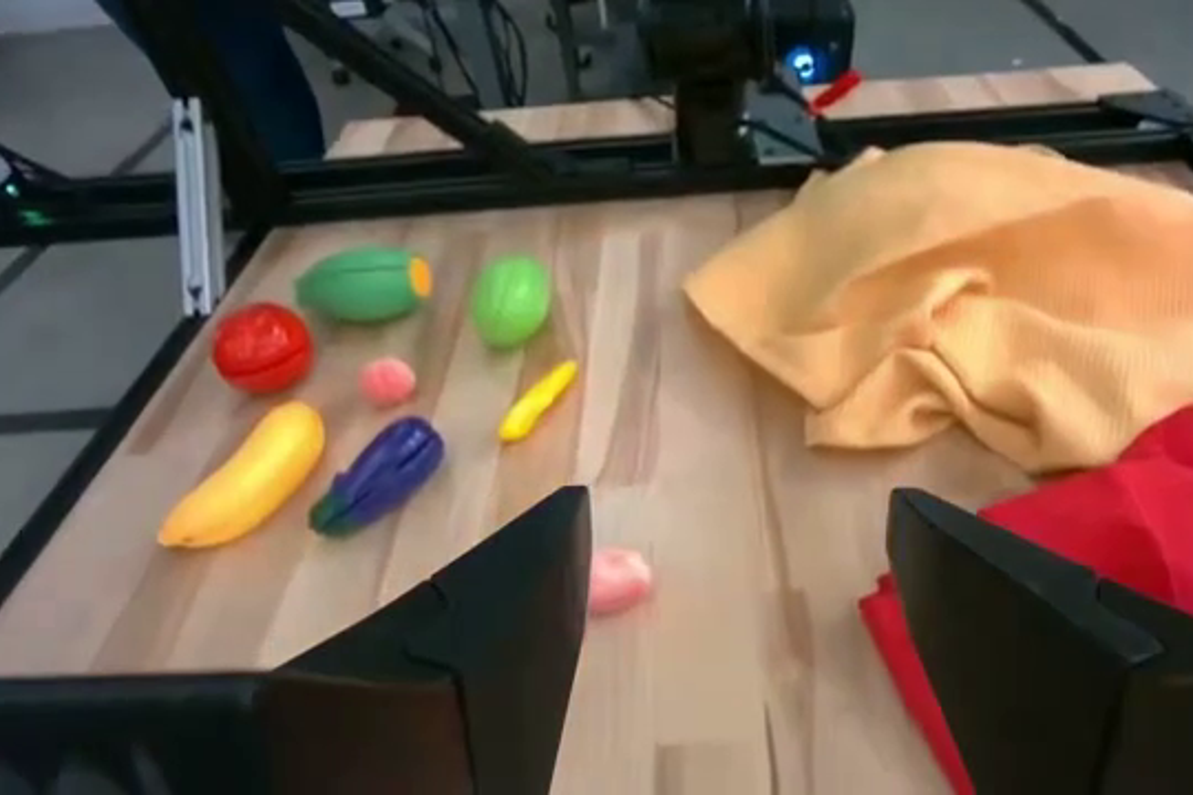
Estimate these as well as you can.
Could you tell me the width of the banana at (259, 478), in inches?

Just about 1.3 inches.

